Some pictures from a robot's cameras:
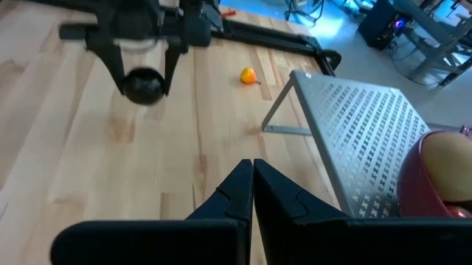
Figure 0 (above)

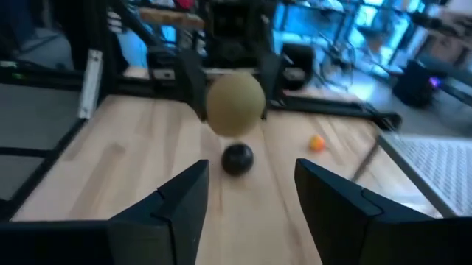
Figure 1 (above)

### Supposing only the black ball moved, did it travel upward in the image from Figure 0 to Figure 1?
no

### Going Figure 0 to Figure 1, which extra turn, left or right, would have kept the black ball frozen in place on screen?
right

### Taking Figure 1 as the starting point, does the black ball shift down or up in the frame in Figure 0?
up

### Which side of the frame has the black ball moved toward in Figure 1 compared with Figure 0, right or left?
right

